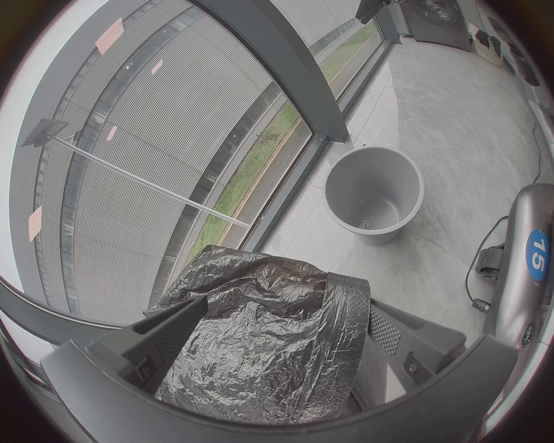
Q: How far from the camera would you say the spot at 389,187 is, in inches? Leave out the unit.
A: 14.8
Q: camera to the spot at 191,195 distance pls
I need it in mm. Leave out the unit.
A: 508
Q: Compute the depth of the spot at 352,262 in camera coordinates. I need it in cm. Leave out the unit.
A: 47.1
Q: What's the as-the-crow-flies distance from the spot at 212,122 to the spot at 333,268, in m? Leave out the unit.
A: 0.667
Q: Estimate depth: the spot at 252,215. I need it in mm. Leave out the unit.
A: 726
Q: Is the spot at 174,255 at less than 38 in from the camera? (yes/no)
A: Yes.
